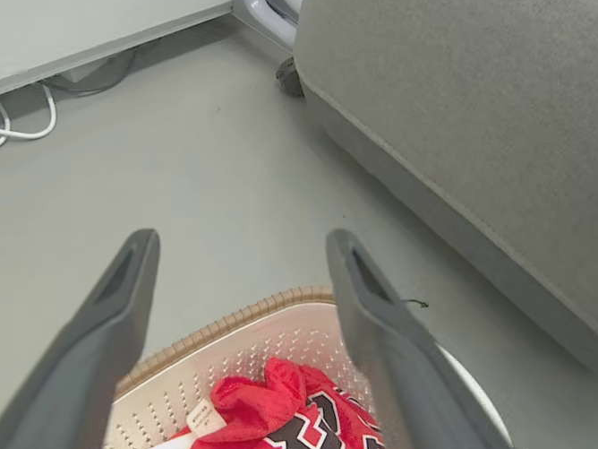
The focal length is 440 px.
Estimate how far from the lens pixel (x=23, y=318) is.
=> 0.431 meters.
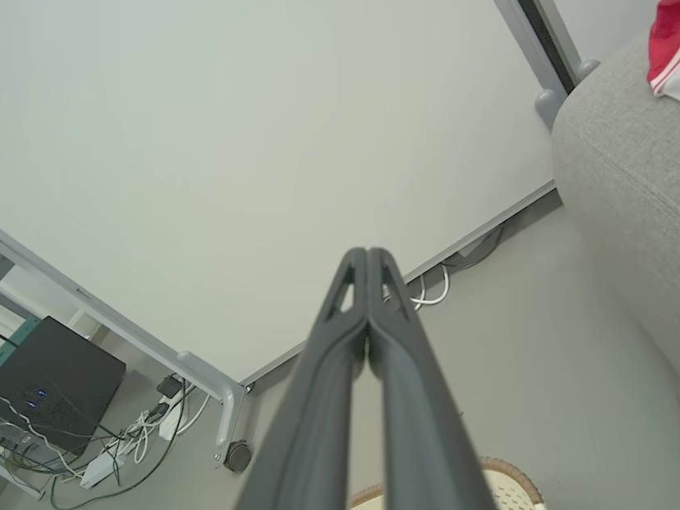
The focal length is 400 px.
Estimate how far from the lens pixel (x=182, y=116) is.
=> 0.681 meters.
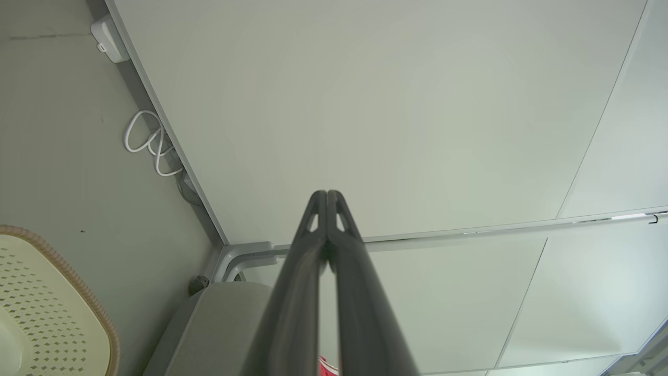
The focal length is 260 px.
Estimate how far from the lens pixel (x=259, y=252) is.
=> 0.986 meters.
